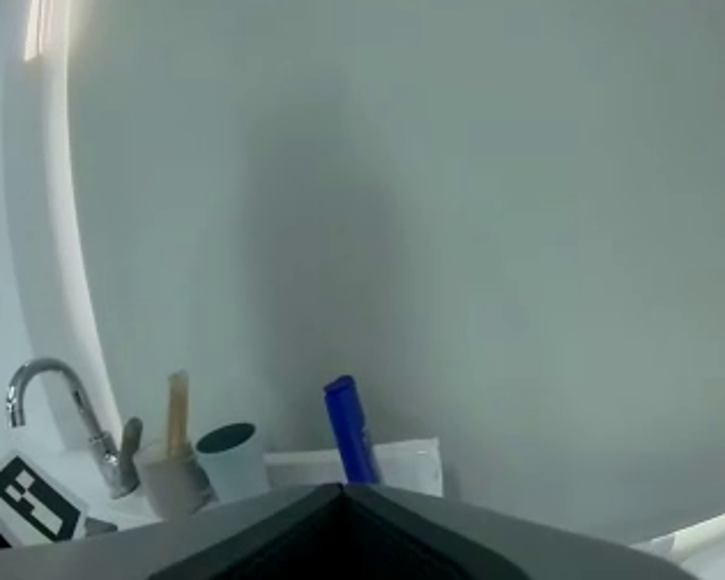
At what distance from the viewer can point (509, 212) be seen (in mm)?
482

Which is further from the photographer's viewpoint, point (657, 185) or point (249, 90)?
point (249, 90)

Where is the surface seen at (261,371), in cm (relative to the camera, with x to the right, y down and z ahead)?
(-17.8, 14.3, 58.3)

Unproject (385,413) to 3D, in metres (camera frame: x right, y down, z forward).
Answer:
(0.038, 0.202, 0.546)

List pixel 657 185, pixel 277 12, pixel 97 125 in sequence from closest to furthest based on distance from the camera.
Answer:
pixel 657 185
pixel 277 12
pixel 97 125

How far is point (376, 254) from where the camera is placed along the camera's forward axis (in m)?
0.526

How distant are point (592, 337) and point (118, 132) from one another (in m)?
0.954

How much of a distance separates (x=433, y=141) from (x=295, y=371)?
1.407ft

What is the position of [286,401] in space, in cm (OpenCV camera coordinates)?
(-13.3, 19.5, 57.9)

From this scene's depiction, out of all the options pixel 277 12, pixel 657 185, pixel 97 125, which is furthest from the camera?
pixel 97 125

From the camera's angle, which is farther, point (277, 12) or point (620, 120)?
point (277, 12)

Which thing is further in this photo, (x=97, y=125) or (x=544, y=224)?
(x=97, y=125)

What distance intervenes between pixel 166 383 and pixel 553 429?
0.719m

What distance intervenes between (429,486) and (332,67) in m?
0.620

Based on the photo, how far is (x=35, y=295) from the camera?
0.547m

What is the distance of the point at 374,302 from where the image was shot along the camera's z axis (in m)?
0.534

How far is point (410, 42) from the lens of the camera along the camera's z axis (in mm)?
483

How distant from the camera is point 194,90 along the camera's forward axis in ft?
1.836

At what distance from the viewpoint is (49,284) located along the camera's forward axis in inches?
22.95

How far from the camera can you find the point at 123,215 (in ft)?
2.022

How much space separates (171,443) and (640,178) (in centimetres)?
76.4

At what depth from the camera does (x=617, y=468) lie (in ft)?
1.555

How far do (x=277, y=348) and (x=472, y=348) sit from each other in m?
0.319
